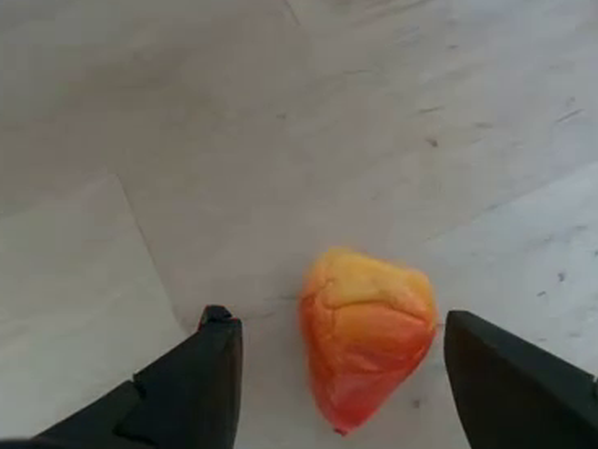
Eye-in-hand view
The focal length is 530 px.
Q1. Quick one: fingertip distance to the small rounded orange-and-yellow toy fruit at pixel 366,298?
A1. 1.0 centimeters

